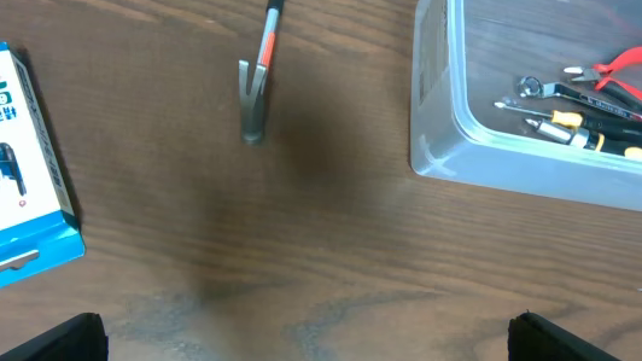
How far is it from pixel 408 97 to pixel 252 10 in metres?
0.144

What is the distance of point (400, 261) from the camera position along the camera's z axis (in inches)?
10.85

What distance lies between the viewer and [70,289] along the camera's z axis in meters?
0.236

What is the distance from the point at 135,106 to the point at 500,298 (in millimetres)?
295

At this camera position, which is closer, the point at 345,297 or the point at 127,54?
the point at 345,297

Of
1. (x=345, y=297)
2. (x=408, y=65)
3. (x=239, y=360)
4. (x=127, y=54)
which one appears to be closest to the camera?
(x=239, y=360)

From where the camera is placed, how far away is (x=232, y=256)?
258 mm

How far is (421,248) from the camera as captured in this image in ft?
0.923

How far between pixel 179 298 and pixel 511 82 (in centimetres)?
31.4

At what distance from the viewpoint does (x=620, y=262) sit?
30.4 centimetres

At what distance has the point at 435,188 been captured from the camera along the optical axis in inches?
11.70

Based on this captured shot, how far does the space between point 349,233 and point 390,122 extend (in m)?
0.095

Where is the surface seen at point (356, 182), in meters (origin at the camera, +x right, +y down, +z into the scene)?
(0.026, 0.002, 0.288)

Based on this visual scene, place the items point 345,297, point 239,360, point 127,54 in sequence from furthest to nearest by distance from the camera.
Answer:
point 127,54, point 345,297, point 239,360

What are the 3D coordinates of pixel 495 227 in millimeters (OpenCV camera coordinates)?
(132, 36, 296)

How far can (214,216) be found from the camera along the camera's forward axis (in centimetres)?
26.4

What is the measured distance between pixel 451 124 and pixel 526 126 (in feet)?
0.504

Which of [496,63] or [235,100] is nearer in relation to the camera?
[235,100]

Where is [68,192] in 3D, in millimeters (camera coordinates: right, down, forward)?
(-165, 8, 253)

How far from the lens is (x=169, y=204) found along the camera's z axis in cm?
26.2

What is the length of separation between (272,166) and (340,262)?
3.29 inches

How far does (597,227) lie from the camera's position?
1.018 feet
